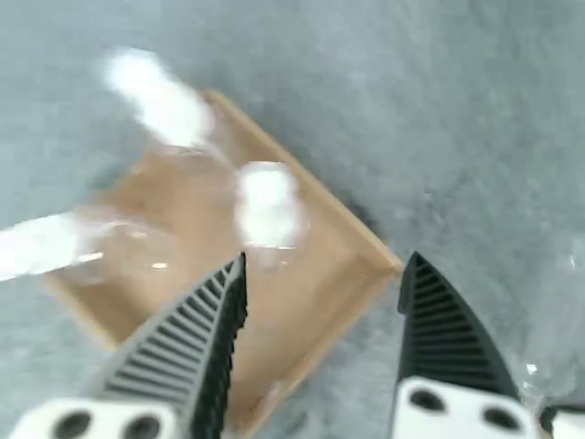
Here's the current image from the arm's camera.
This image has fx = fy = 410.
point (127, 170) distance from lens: 31.5 cm
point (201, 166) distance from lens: 29.8 cm
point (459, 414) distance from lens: 7.1 cm
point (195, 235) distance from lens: 29.5 cm
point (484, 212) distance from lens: 28.2 cm
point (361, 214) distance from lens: 28.6 cm
